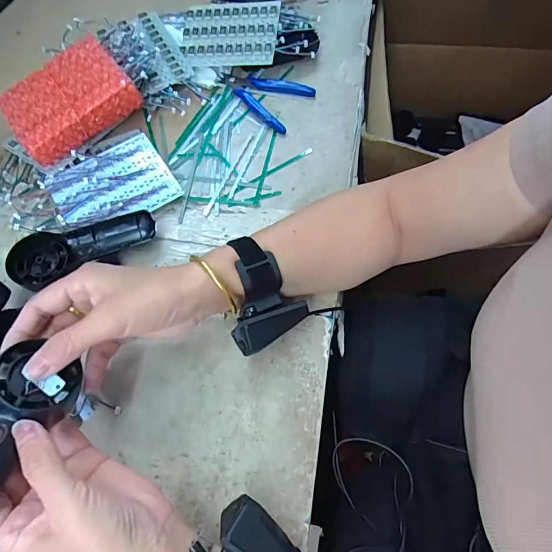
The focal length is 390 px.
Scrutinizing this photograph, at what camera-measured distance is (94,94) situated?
0.45m

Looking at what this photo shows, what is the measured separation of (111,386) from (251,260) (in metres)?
0.18

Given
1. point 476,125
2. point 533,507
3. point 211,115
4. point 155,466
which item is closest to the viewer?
point 533,507

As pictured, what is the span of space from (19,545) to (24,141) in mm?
392

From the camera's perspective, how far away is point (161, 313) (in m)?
0.30

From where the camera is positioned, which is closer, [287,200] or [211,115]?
[287,200]

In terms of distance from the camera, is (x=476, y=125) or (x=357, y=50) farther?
(x=476, y=125)

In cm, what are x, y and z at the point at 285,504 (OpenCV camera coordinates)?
(0.8, 19.2, 33.1)

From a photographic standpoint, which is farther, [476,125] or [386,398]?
[476,125]

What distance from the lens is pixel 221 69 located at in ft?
1.70

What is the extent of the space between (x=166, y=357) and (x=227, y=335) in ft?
0.20

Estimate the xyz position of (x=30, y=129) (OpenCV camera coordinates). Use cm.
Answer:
(-27.5, -16.5, 43.8)

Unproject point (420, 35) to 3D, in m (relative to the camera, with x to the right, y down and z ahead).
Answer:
(0.284, -0.474, 0.781)

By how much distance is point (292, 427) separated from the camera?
355 millimetres

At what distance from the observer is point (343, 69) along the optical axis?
0.53 m

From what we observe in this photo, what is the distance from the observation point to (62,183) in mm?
447

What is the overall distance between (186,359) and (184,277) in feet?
0.36

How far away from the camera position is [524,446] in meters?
0.24

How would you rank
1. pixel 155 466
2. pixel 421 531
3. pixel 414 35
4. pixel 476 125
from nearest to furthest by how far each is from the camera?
1. pixel 155 466
2. pixel 421 531
3. pixel 414 35
4. pixel 476 125

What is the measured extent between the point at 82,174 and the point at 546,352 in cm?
47.0

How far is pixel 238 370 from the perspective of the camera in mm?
376

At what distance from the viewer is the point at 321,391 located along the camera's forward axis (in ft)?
1.20

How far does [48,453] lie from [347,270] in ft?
0.92
